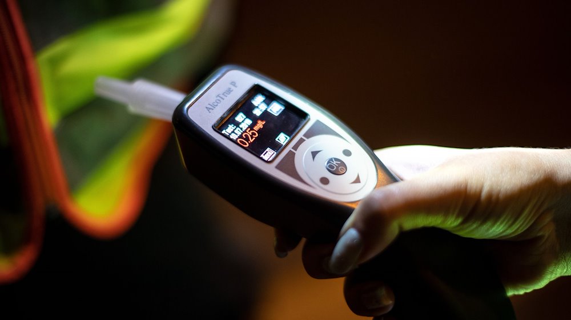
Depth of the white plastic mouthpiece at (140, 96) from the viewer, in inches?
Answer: Approx. 15.2 inches.
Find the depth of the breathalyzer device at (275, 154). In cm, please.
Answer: Approx. 34.4 centimeters.
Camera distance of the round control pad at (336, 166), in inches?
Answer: Approx. 13.6 inches.
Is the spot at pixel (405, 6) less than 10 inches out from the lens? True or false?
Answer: False.
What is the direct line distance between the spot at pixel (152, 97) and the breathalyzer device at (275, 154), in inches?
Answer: Approx. 3.1 inches.
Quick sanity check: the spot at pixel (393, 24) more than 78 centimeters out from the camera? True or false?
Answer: False.
